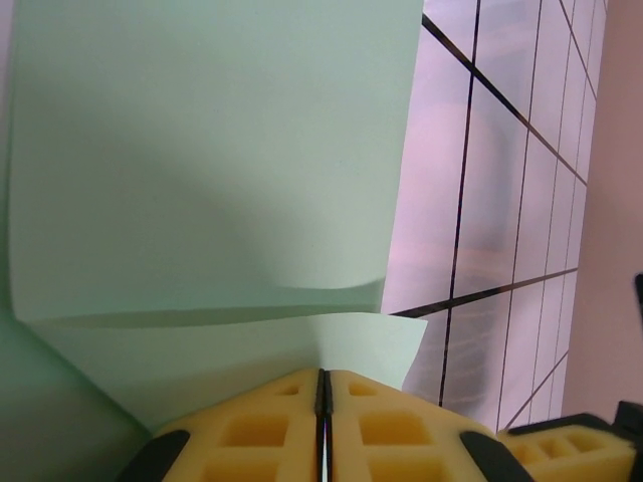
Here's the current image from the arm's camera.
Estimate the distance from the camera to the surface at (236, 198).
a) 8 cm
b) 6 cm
a
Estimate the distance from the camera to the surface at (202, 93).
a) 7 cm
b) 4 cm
a
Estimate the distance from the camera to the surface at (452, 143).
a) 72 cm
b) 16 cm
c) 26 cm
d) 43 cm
b
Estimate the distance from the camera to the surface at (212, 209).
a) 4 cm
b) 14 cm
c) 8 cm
c
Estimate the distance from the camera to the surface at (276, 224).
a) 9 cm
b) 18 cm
a
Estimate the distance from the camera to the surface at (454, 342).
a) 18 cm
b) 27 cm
a
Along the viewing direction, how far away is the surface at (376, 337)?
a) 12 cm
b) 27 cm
a
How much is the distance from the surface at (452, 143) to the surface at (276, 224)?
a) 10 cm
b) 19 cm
a
